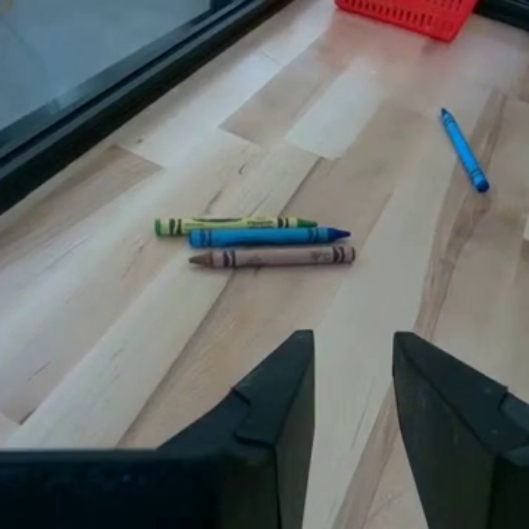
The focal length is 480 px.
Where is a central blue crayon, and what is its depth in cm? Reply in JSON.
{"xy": [297, 235], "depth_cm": 27.2}
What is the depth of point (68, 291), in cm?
23.9
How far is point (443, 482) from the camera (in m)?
0.078
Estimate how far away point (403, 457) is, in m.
0.210
